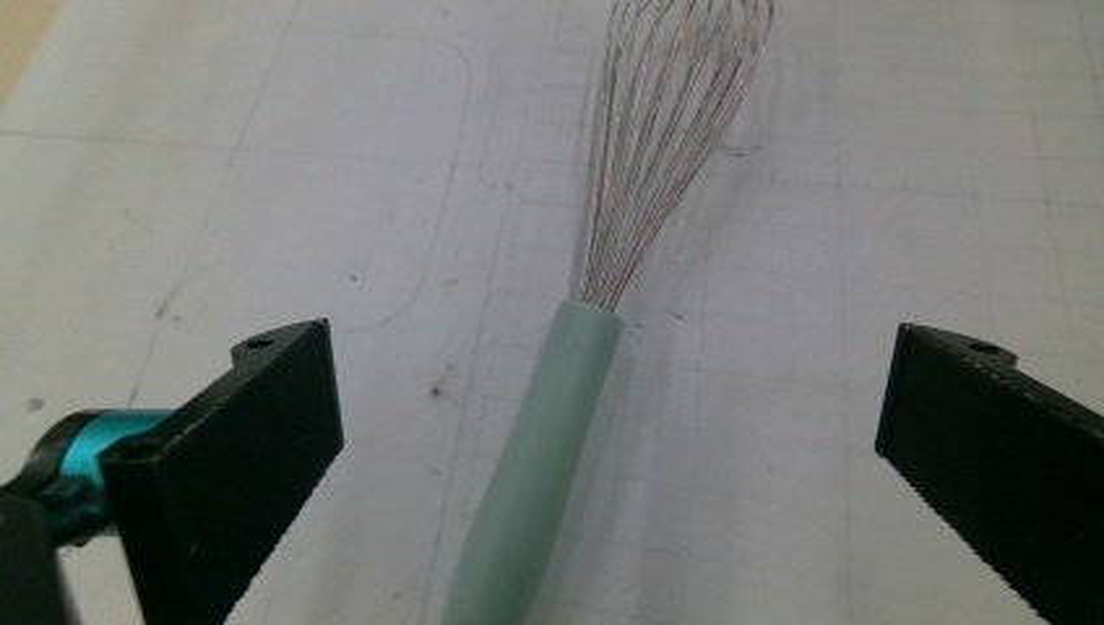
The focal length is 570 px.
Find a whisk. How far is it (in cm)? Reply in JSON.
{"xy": [683, 45], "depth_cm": 24.6}
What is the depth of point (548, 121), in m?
0.237
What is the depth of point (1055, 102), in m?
0.220
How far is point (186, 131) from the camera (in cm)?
25.3
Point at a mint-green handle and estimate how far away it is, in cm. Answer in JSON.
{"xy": [516, 527], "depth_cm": 16.1}
